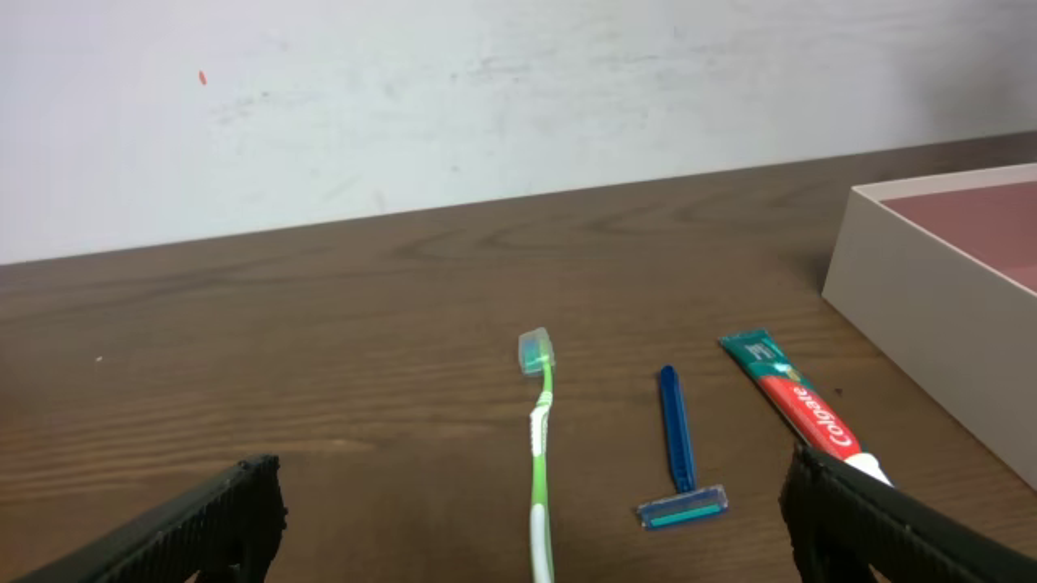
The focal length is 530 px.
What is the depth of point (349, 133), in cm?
55.6
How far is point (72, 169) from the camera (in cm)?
53.5
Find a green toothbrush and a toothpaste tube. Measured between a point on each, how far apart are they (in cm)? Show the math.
Green toothbrush: pixel (535, 342), depth ≈ 37.3 cm
Toothpaste tube: pixel (751, 347), depth ≈ 35.1 cm
Difference in the image plane ≈ 14.3 cm
Depth difference = 37.3 - 35.1 = 2.2 cm
Total distance = √(difference in the image plane² + depth difference²) = √(14.3² + 2.2²) = 14.5 cm
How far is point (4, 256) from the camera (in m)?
0.575
